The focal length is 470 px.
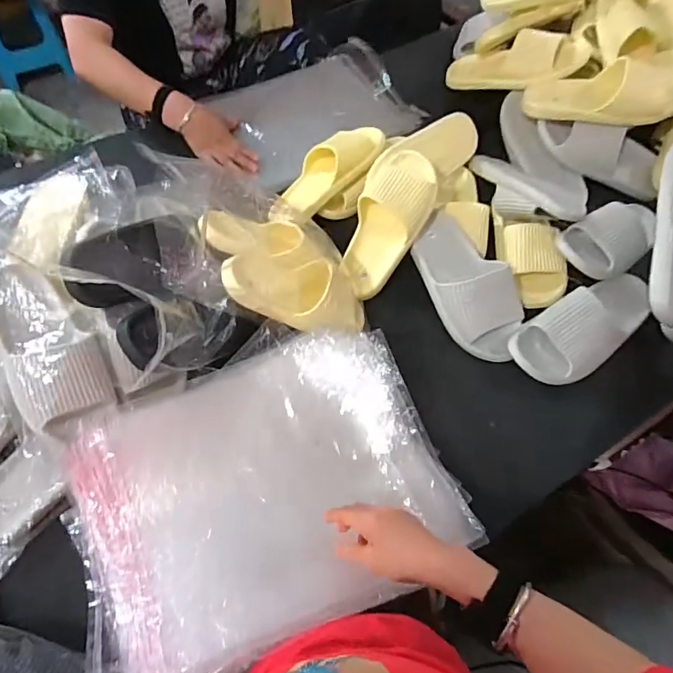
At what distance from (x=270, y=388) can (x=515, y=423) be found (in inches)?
14.11

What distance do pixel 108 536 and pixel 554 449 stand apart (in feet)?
1.965

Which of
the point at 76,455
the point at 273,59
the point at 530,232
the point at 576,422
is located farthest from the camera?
the point at 273,59

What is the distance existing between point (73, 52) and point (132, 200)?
45.3cm

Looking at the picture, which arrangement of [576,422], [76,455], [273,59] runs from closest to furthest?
[76,455], [576,422], [273,59]

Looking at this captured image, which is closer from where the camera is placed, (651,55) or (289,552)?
(289,552)

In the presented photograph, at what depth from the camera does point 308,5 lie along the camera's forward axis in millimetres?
1319

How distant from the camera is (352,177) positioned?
32.68 inches

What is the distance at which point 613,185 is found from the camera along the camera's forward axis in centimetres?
91.6

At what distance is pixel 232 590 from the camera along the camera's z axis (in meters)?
0.491

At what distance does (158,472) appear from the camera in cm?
55.1

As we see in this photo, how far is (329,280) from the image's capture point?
68.1 cm

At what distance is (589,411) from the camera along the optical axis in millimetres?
709

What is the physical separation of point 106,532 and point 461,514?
1.395 ft

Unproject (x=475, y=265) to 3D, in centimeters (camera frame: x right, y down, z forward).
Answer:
(21.3, -10.9, 77.0)

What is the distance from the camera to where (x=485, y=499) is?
26.16 inches

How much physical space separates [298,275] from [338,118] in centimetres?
51.5

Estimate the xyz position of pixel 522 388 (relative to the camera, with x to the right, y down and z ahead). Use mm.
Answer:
(267, 79, 710)

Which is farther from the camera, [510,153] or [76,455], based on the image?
[510,153]

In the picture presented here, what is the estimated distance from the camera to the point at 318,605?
19.60 inches

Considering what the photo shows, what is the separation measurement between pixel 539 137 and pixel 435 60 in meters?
0.454

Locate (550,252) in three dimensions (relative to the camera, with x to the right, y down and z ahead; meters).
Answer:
(0.344, -0.134, 0.813)

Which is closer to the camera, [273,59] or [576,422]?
[576,422]
